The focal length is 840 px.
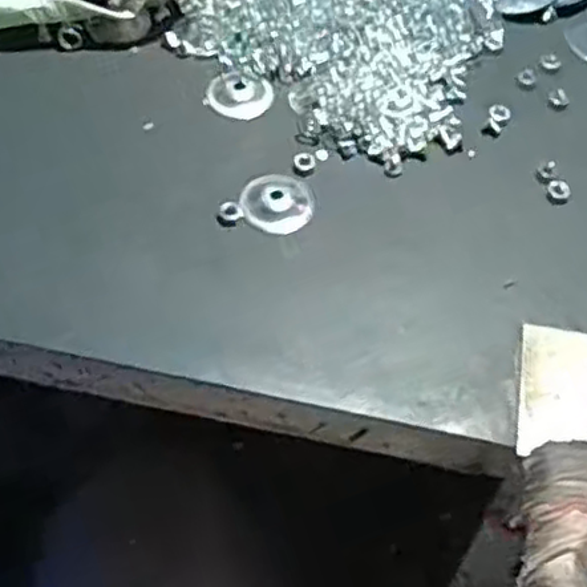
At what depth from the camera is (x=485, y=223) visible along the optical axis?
15.06 inches

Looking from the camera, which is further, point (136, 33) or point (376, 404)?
point (136, 33)

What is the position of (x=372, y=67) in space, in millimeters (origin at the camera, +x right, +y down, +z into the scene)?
(40, -116, 430)

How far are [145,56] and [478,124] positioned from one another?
0.176 meters

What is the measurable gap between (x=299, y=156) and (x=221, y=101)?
0.183 ft

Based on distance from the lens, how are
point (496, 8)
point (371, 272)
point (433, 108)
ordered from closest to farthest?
point (371, 272)
point (433, 108)
point (496, 8)

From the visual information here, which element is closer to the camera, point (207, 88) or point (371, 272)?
point (371, 272)

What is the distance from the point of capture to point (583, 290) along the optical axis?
1.197 ft

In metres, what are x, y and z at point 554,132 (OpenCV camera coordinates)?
(0.130, -0.080, 0.419)

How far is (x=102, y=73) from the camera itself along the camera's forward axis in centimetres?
43.2

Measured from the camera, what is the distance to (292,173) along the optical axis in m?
0.399

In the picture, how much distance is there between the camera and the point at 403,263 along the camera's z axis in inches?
14.51

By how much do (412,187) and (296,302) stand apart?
8.4 centimetres

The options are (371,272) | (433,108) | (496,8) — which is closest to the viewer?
(371,272)

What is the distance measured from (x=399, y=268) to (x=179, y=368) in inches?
4.10

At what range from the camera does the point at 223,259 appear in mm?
372

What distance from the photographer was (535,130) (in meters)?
0.420

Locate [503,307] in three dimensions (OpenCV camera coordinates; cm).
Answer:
(8.9, 0.6, 35.7)

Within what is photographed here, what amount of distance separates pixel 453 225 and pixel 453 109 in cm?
7.3

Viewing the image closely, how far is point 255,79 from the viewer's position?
0.431 meters

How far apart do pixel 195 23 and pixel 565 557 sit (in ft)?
1.052

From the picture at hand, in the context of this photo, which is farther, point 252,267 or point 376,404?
point 252,267

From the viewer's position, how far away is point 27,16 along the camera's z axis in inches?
16.95
